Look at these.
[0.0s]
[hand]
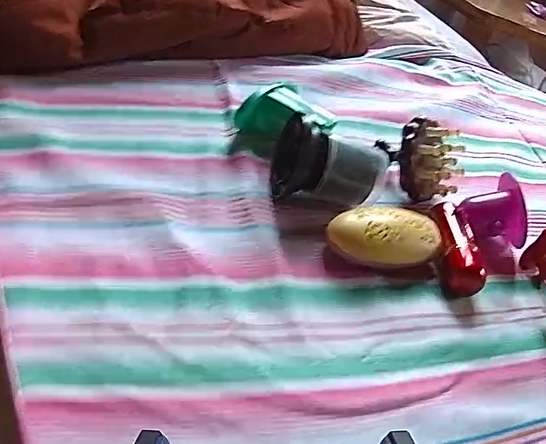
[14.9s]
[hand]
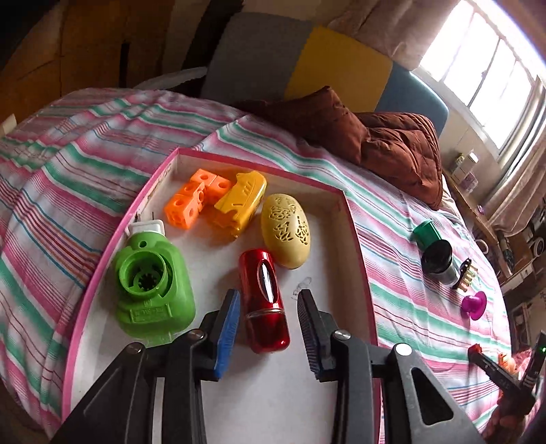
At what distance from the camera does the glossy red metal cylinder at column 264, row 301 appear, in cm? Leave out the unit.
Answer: 12.8
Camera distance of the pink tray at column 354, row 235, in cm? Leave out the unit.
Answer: 18.3
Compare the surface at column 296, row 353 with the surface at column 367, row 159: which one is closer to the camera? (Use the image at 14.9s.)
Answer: surface at column 296, row 353
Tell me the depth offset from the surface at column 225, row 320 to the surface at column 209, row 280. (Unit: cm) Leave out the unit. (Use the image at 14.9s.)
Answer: 6.0
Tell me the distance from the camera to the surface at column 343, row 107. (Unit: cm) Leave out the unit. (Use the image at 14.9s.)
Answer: 30.1
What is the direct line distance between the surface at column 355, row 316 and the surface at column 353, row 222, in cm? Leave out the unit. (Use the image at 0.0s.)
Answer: 5.5
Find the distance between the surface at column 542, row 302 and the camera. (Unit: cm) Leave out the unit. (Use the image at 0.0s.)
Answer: 30.5
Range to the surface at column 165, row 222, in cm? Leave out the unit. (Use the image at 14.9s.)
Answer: 16.4
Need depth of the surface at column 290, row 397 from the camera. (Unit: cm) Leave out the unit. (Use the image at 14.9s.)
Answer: 11.1
